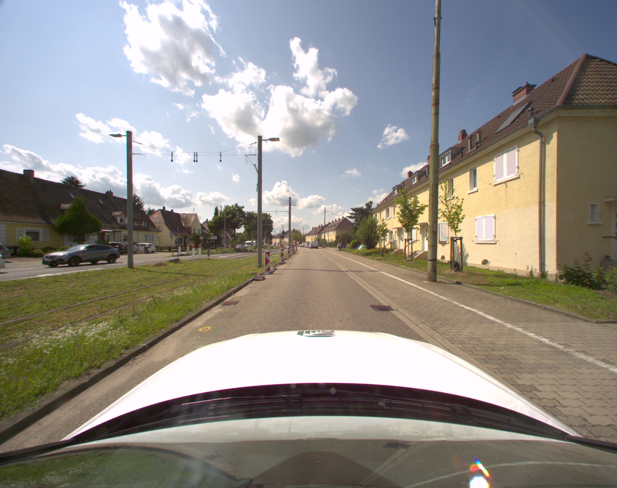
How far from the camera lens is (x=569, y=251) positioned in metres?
8.78

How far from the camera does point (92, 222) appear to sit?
2823cm

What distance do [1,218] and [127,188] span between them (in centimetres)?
2037

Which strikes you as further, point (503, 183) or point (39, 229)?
point (39, 229)

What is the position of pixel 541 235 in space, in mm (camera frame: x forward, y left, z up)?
(9196, -9106, 265)

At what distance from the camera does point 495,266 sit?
1169 centimetres

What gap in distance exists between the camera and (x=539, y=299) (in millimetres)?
5803

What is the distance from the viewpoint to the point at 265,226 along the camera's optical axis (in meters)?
77.6

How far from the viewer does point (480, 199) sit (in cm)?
1277

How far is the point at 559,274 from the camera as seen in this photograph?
755 centimetres

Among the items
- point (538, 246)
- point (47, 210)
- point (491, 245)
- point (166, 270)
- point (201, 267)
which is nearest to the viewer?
point (538, 246)

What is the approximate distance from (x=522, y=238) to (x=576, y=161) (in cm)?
330

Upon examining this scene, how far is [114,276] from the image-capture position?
11832 mm

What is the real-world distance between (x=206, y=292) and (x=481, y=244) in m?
13.8

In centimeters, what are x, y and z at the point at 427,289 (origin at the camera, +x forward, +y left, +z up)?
(733, -365, -147)

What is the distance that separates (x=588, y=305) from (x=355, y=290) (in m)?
5.26

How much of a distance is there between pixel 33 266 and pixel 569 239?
31310 mm

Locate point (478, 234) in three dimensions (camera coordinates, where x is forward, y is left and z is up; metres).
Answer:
(12.89, -9.26, 0.44)

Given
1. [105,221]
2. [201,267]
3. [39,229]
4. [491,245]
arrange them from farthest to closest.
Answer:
[105,221] → [39,229] → [201,267] → [491,245]

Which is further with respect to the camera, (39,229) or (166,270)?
(39,229)

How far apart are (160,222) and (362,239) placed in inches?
1808

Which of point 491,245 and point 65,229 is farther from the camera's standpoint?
point 65,229

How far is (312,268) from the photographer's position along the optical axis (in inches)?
537
